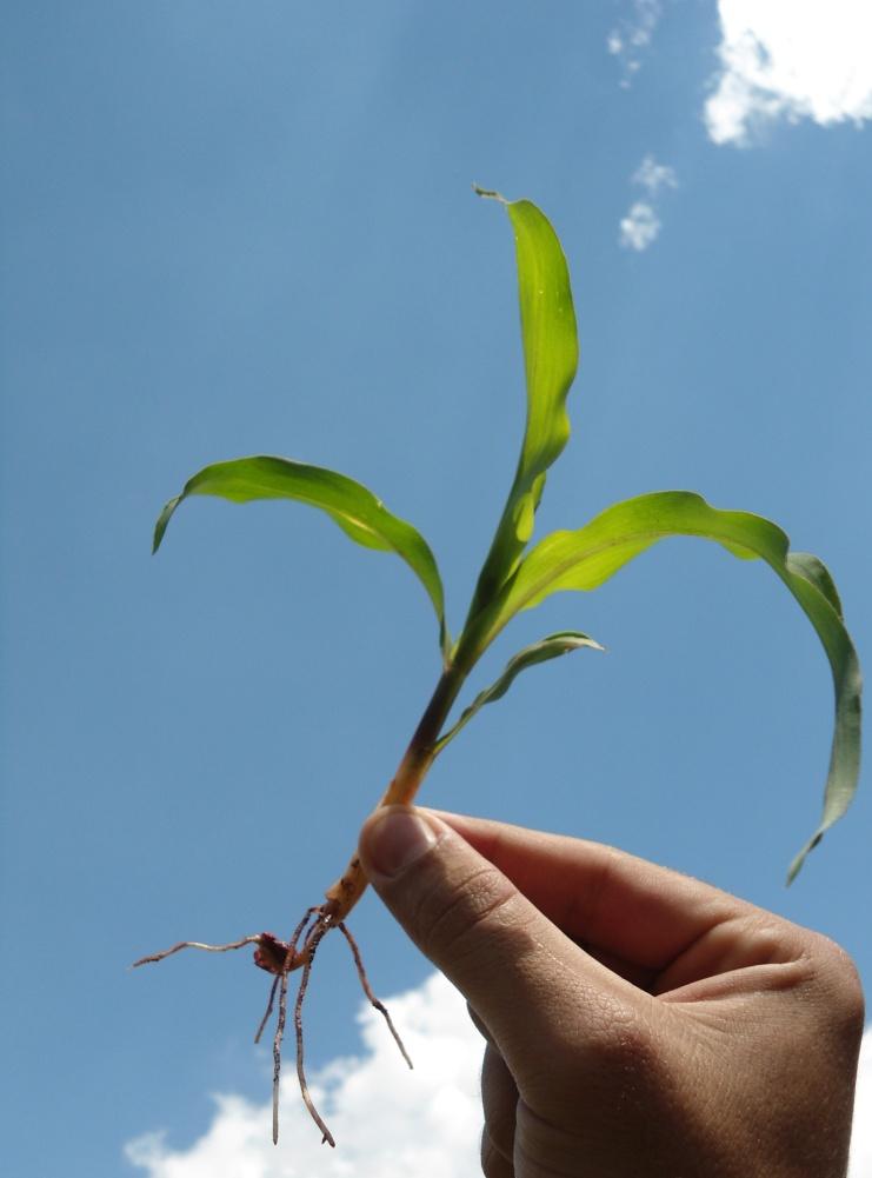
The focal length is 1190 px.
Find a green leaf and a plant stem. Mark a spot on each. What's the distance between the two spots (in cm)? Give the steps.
Green leaf: at (540, 383), depth ~ 23.7 cm
Plant stem: at (399, 786), depth ~ 24.1 cm
Offset across the image ~ 8.5 cm
Depth offset = 24.1 - 23.7 = 0.4 cm
Distance = sqrt(offset across the image**2 + depth offset**2) = sqrt(8.5**2 + 0.4**2) = 8.5 cm
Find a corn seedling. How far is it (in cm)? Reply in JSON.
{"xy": [518, 593], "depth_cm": 25.2}
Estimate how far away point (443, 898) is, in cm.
21.8
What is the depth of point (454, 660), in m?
0.25
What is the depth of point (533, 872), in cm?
29.7
